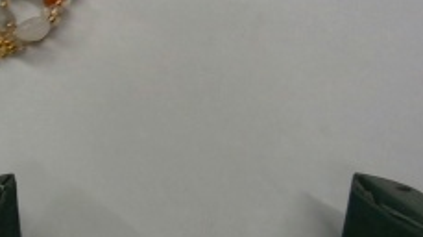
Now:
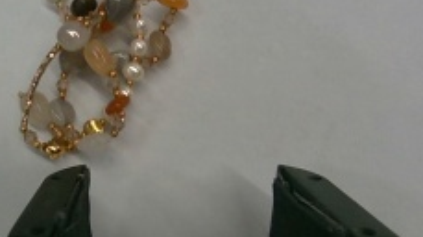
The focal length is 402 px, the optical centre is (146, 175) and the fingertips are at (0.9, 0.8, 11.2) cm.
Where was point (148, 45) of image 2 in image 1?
out of view
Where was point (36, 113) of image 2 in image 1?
out of view
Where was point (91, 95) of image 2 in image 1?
[32, 11]
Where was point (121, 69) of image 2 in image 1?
out of view
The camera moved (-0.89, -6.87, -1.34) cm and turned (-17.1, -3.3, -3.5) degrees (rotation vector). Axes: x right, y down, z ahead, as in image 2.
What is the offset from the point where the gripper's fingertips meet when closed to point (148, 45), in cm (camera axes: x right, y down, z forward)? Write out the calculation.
Same point in image 1: out of view, so can't triangulate
Estimated depth ≈ 11.9 cm
Right of the camera = (x − centre x) × depth / focal length = (148 − 146) × 11.9 / 402 = 0.1 cm
Down from the camera = (y − centre y) × depth / focal length = (45 − 175) × 11.9 / 402 = -3.8 cm
From the fingertips = (right, down, depth) − fingertips = (0.1, -3.8, 11.9) − (0.9, 0.8, 11.2) = (-0.8, -4.6, 0.7) cm
Between the fingers? no
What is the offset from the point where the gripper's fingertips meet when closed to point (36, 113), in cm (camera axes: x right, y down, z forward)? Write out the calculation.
Same point in image 1: out of view, so can't triangulate
Estimated depth ≈ 12.1 cm
Right of the camera = (x − centre x) × depth / focal length = (36 − 146) × 12.1 / 402 = -3.3 cm
Down from the camera = (y − centre y) × depth / focal length = (113 − 175) × 12.1 / 402 = -1.9 cm
From the fingertips = (right, down, depth) − fingertips = (-3.3, -1.9, 12.1) − (0.9, 0.8, 11.2) = (-4.2, -2.7, 0.9) cm
Between the fingers? no
